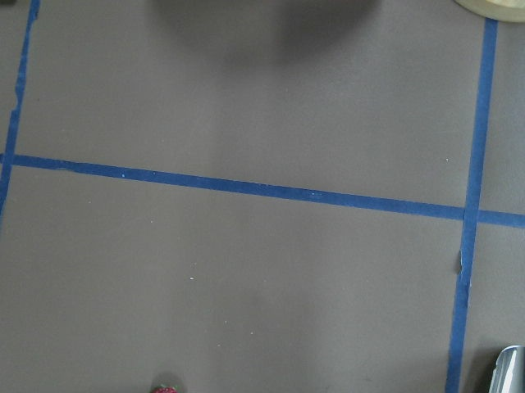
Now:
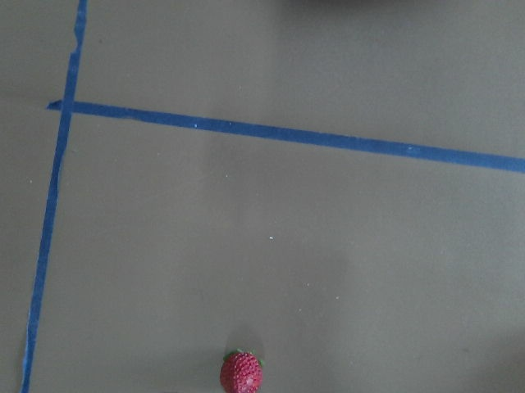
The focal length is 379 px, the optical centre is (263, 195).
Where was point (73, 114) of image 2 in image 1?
[13, 166]
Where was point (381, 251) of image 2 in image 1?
[291, 289]
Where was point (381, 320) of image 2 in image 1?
[292, 353]
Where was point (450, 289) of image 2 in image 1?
[353, 323]
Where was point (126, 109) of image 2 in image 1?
[61, 161]
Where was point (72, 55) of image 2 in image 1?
[13, 112]
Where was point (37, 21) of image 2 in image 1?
out of view
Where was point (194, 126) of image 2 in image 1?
[122, 176]
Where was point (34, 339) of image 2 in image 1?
out of view
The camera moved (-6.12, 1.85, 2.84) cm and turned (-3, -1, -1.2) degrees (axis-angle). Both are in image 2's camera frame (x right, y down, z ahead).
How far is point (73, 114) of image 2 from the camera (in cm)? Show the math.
In image 1: (13, 166)
Lens distortion: small
Corrected for the turn = (13, 166) rotated by (3, 1, 1.2) degrees = (22, 141)
Disparity in x = 22 - 73 = -51 px
Pixels from centre = 22 - 263 = -241 px
Depth = (focal length · move right - pixels from centre · move ahead) / disparity = (379 · (-6.12) - (-241) · 2.84) / (-51) = (-2319.48 - (-684.44)) / (-51) = -1635.04 / (-51) = 32.1 cm
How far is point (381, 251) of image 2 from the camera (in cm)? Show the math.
In image 1: (291, 289)
Lens distortion: small
Corrected for the turn = (291, 289) rotated by (3, 1, 1.2) degrees = (296, 269)
Disparity in x = 296 - 381 = -85 px
Pixels from centre = 296 - 263 = 33 px
Depth = (focal length · move right - pixels from centre · move ahead) / disparity = (379 · (-6.12) - 33 · 2.84) / (-85) = (-2319.48 - 93.72) / (-85) = -2413.2 / (-85) = 28.4 cm
